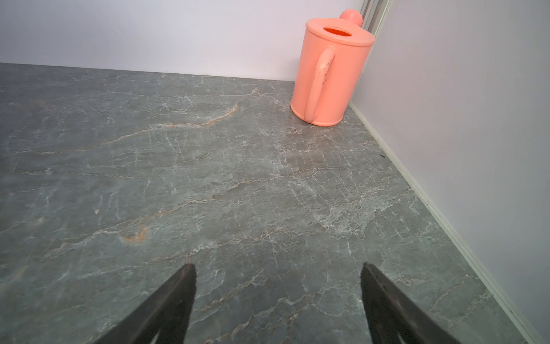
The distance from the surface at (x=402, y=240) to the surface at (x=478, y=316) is 7.0 centimetres.
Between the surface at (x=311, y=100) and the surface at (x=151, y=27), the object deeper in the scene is the surface at (x=151, y=27).
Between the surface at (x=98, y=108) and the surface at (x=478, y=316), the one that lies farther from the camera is the surface at (x=98, y=108).
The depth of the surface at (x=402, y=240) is 19.4 centimetres.
